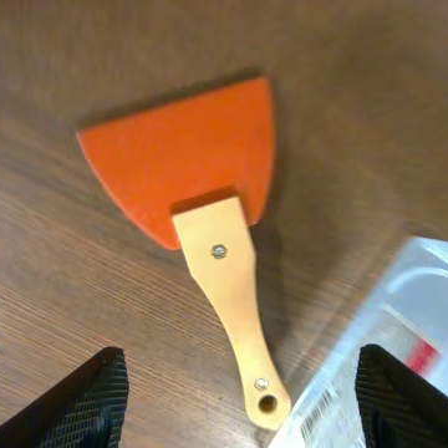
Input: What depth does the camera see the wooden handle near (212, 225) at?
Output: It's about 19.8 cm away.
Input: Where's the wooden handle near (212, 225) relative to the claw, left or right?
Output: From what I can see, left.
